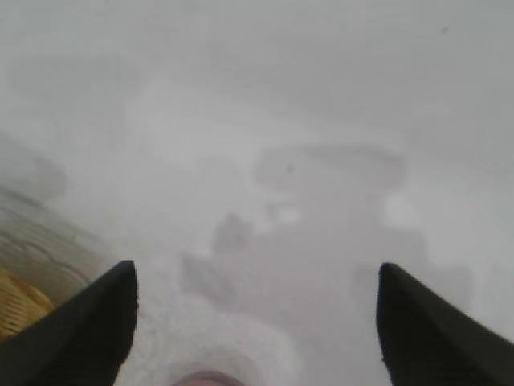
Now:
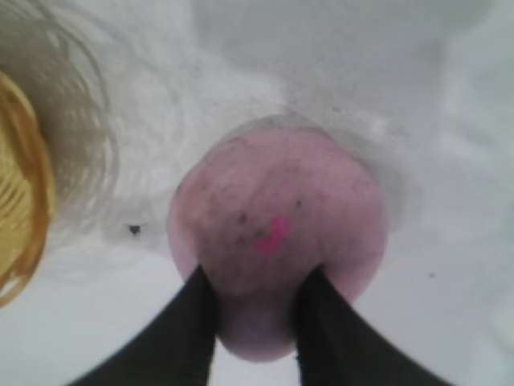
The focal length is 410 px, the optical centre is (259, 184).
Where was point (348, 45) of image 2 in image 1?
[242, 311]
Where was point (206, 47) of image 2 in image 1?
[173, 307]
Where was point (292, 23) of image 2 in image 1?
[216, 299]
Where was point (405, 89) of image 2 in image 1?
[270, 335]
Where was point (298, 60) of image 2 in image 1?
[218, 317]
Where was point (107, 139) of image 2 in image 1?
hidden
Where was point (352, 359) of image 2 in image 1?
on the gripper
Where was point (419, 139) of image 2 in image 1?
[279, 363]
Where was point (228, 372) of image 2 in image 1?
out of view
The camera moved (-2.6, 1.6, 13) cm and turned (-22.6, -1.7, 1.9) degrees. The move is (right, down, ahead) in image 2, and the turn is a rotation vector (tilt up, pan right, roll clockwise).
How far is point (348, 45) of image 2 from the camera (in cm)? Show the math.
In image 1: (242, 311)
Lens distortion: small
Corrected for the turn = (242, 311) rotated by (22.6, 1.7, -1.9) degrees = (256, 146)
Disparity in y = 146 - 45 = 101 px
Pixels from centre = 146 - 184 = -38 px
Depth = (focal length · move down - pixels from centre · move ahead) / disparity = (410 · 1.6 - (-38) · 13) / 101 = (656 - (-494)) / 101 = 1150 / 101 = 11.4 cm
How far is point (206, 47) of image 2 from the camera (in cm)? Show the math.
In image 1: (173, 307)
Lens distortion: small
Corrected for the turn = (173, 307) rotated by (22.6, 1.7, -1.9) degrees = (190, 144)
Disparity in y = 144 - 47 = 97 px
Pixels from centre = 144 - 184 = -40 px
Depth = (focal length · move down - pixels from centre · move ahead) / disparity = (410 · 1.6 - (-40) · 13) / 97 = (656 - (-520)) / 97 = 1176 / 97 = 12.1 cm
